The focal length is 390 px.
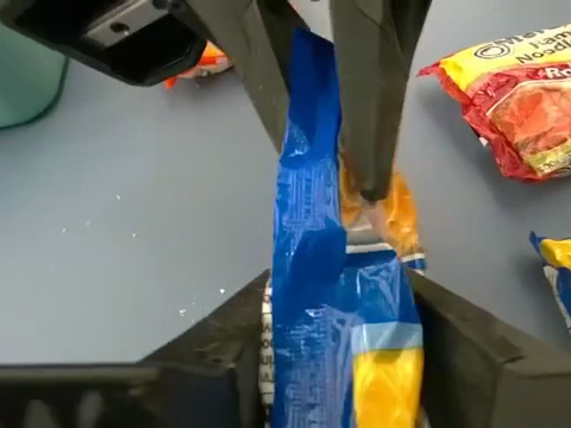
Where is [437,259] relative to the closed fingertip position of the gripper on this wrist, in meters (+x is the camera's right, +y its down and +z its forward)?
(0.061, 0.003, 0.081)

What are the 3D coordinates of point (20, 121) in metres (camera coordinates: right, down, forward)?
(-0.186, -0.065, 0.278)

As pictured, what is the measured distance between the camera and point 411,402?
6.8 centimetres

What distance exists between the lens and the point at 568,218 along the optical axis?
0.194 m

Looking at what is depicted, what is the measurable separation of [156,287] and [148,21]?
0.123 metres

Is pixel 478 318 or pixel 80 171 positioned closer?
pixel 478 318

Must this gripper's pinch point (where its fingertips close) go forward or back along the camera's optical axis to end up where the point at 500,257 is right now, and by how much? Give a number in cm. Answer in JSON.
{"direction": "forward", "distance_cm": 7.8}

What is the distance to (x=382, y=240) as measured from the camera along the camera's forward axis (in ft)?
0.260

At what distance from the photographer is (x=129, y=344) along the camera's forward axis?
185 millimetres

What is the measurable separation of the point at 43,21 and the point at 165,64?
0.041 m

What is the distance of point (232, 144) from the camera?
0.821 feet

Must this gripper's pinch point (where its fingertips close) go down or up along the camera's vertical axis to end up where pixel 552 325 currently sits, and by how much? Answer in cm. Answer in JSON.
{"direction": "down", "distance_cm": 3.0}

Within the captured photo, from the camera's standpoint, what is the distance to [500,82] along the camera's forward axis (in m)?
0.211

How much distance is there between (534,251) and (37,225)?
27.5 centimetres

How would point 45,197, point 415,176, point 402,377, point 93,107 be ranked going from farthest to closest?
point 93,107
point 45,197
point 415,176
point 402,377

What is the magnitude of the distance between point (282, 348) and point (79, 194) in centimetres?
21.4

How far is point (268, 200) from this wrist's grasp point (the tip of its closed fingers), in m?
0.120

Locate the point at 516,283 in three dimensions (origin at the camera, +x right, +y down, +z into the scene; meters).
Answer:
(0.111, 0.033, 0.178)

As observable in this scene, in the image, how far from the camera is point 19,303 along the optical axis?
20.5cm

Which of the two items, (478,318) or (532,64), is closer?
(478,318)

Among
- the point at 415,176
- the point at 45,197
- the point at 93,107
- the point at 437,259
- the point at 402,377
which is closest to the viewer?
the point at 402,377

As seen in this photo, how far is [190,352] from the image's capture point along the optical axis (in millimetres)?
62

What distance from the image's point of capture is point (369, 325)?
0.233 feet

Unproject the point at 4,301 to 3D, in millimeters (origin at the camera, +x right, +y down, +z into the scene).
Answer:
(-147, 46, 207)

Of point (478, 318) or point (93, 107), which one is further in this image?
point (93, 107)

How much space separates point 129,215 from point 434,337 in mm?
196

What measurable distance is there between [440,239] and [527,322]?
5.4 cm
